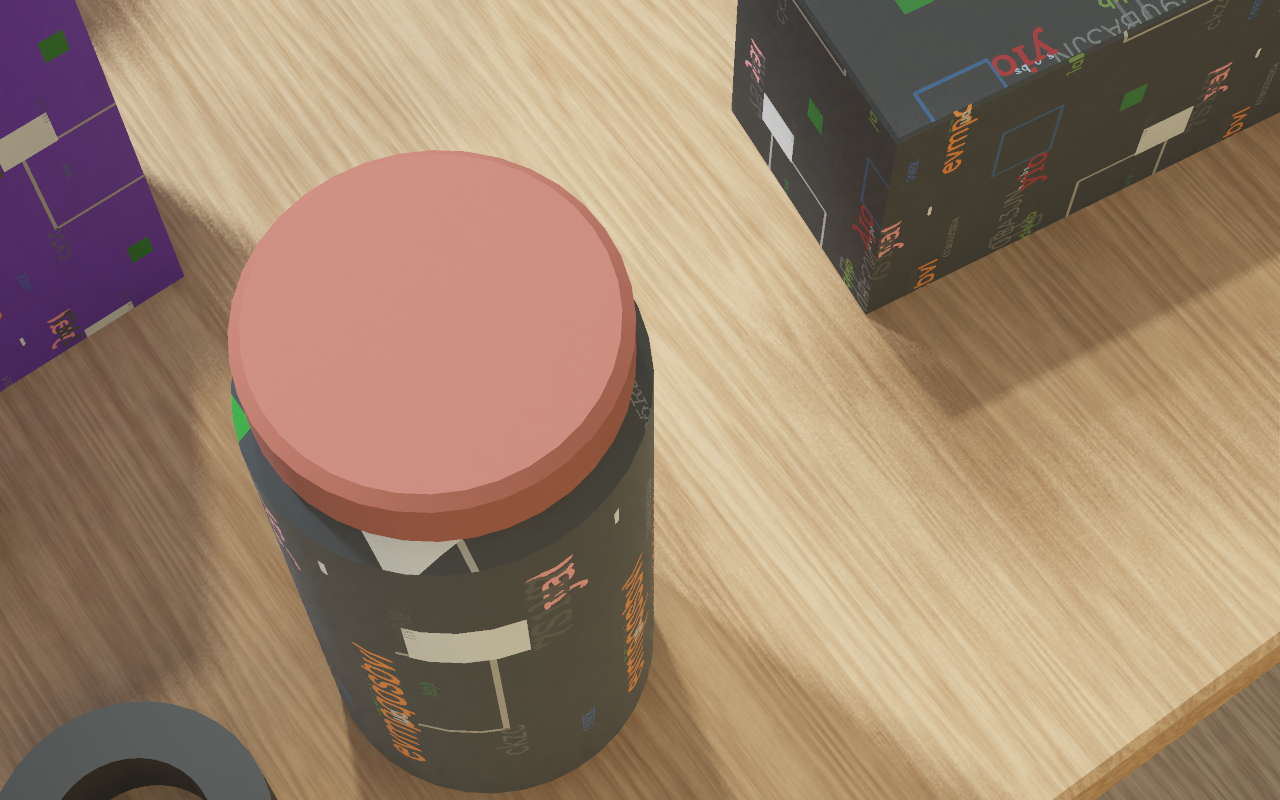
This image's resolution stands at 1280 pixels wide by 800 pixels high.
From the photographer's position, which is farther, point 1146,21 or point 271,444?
point 1146,21

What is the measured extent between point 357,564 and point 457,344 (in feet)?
0.121

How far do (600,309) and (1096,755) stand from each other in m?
0.176

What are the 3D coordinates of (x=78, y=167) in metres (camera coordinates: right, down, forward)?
(-0.111, -0.046, 0.438)

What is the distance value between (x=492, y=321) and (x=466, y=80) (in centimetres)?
20.2

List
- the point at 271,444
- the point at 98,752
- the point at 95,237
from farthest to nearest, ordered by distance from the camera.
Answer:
1. the point at 95,237
2. the point at 98,752
3. the point at 271,444

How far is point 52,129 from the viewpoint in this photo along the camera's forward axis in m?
0.423

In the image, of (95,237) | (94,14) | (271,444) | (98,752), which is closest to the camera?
(271,444)

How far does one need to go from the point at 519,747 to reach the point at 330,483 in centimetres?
11.2

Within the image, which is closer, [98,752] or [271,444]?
[271,444]

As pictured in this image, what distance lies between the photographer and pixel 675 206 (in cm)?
50.1

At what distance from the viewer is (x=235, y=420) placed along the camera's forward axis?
13.37 inches

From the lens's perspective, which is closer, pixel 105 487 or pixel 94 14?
pixel 105 487

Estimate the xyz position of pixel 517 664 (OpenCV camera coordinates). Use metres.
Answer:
(-0.020, 0.044, 0.371)

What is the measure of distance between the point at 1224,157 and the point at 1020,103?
0.090 metres

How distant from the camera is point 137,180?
0.454m

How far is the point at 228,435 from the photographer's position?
18.77 inches

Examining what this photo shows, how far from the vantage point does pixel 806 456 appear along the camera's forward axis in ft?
1.555

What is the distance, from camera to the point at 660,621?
18.03 inches

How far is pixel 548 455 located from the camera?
1.035 ft

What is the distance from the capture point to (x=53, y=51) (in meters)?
0.406

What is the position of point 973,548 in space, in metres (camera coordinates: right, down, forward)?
(0.070, 0.031, 0.465)

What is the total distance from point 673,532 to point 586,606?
0.104m
